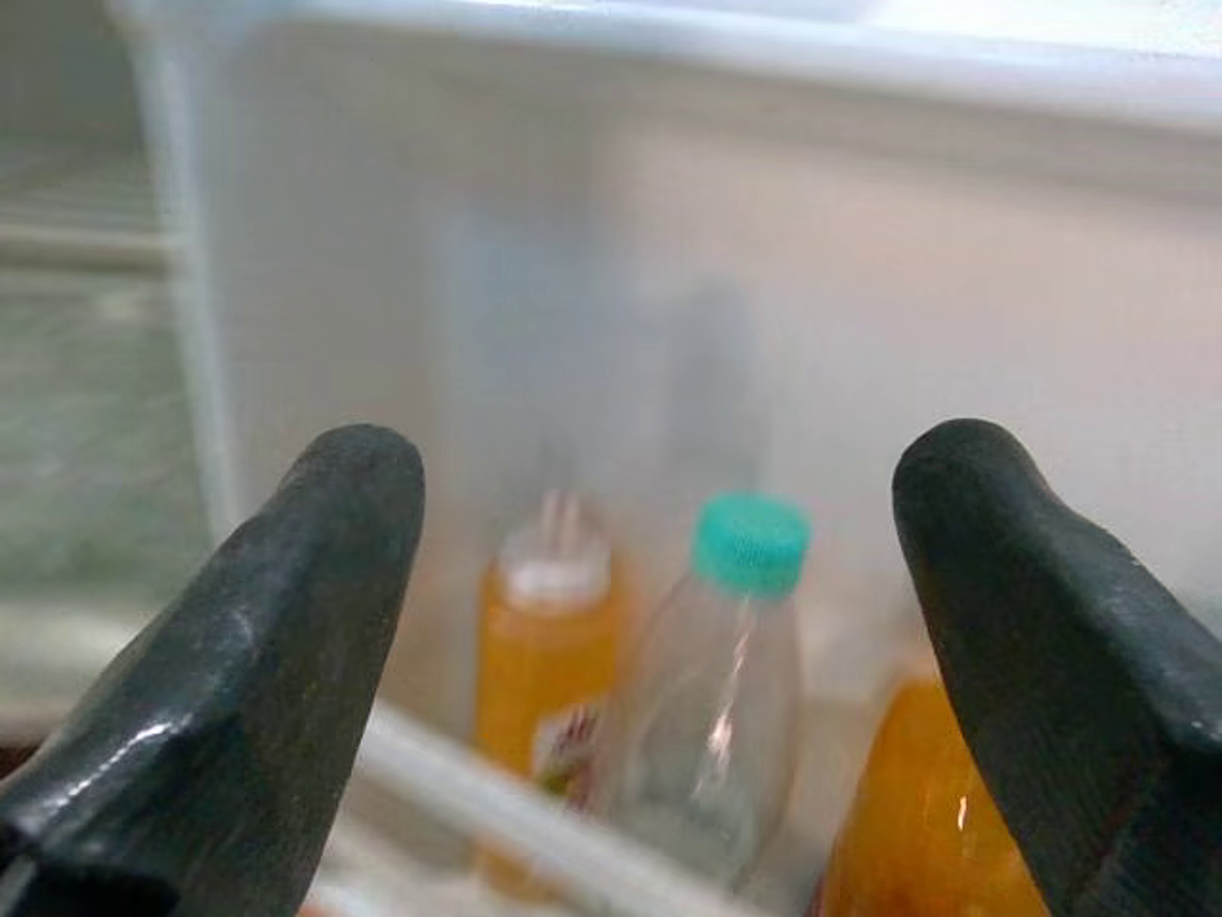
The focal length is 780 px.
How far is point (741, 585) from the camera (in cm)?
19.6
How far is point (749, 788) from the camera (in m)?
0.212
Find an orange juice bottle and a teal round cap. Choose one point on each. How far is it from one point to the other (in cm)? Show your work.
Orange juice bottle: at (548, 616), depth ≈ 23.1 cm
Teal round cap: at (753, 539), depth ≈ 18.9 cm
Offset in the image plane ≈ 6.0 cm
Depth offset = 23.1 - 18.9 = 4.2 cm
Straight-line distance = √(offset in the image plane² + depth offset²) = √(6.0² + 4.2²) = 7.3 cm
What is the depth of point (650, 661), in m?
0.222
